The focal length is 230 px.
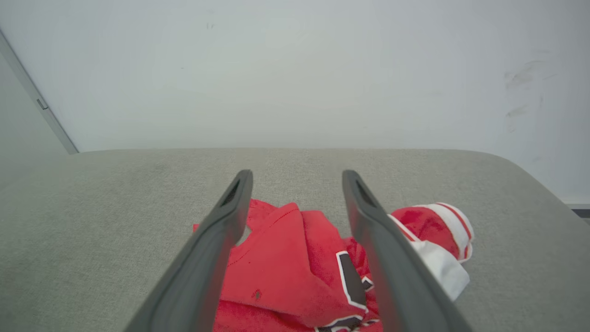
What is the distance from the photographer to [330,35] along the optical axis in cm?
50.8

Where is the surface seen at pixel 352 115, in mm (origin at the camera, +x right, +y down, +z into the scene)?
(158, -129, 598)

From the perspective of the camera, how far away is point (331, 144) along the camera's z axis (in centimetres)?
65.2

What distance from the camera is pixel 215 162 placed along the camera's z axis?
45.6 centimetres

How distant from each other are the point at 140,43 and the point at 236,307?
26.76 inches

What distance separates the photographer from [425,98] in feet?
1.81

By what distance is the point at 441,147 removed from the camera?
2.010ft

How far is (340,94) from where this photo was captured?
573mm

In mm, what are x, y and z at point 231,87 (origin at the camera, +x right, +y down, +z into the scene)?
(-167, -205, 603)

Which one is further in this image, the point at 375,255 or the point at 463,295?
the point at 463,295

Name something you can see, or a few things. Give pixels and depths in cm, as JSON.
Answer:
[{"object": "striped sleeve", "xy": [445, 231], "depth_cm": 19.8}, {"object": "garment", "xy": [295, 272], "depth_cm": 18.1}]

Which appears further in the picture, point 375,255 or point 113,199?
point 113,199

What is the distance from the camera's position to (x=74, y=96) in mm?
686

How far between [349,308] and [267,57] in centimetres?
54.4

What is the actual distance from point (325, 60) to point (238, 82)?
230 millimetres

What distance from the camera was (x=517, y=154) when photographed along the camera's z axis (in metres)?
0.60

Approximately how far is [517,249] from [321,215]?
0.23 m

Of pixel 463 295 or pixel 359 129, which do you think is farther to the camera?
pixel 359 129
